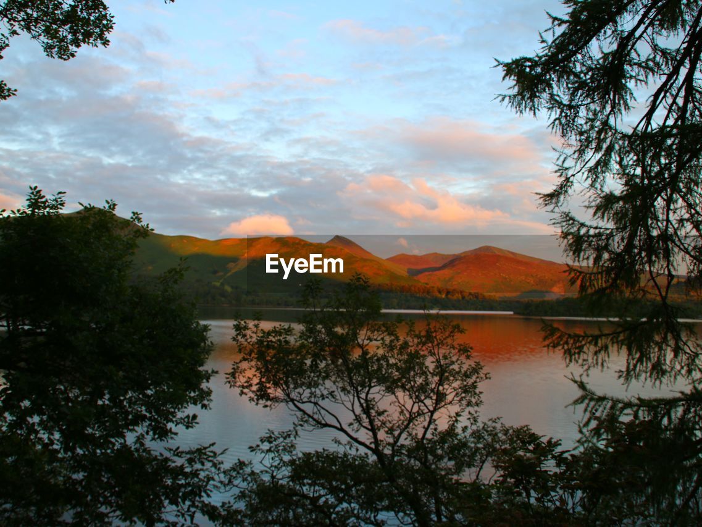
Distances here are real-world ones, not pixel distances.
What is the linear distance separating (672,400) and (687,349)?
5.40 feet

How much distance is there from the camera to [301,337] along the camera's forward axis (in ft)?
23.7

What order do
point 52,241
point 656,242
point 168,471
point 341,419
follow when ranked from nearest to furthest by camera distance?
1. point 656,242
2. point 52,241
3. point 168,471
4. point 341,419

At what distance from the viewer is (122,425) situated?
5.62 meters

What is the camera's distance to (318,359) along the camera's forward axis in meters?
7.19

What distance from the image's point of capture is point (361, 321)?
732 cm

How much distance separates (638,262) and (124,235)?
563 cm

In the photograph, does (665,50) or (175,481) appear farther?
(175,481)

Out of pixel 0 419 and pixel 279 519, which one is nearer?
pixel 0 419

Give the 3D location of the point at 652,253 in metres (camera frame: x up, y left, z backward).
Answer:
(0.07, -2.17, -3.99)

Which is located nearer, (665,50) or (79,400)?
(665,50)

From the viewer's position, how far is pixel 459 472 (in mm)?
6939

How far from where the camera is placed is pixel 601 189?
411 cm

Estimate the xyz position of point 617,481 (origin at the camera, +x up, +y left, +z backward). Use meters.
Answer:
(-1.40, -1.71, -3.55)

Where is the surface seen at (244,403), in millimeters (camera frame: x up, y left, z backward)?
(-3830, 2910, -15401)

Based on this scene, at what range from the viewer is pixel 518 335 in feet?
122

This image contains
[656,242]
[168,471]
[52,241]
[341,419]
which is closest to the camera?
[656,242]

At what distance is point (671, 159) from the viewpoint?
3.45 m

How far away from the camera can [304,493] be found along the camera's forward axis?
674 cm

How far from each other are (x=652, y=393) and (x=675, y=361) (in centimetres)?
1429

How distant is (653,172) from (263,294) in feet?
220

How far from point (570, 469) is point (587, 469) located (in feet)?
2.93

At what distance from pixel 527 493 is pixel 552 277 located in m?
64.4
